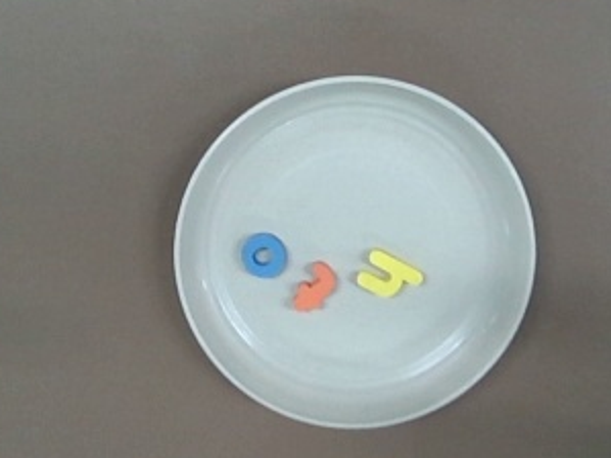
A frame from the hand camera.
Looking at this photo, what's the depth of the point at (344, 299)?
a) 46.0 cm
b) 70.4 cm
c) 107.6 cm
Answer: a
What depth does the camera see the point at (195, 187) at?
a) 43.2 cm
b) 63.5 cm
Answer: a
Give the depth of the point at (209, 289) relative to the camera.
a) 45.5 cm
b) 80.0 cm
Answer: a
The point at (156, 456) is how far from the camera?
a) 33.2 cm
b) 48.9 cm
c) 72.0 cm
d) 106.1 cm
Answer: b
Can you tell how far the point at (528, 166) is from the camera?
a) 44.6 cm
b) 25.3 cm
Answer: a
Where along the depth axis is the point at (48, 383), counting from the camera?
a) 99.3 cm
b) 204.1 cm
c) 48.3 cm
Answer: c
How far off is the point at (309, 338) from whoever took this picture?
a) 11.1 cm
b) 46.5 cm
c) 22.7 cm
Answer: b
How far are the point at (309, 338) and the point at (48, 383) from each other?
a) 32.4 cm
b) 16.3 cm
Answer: b
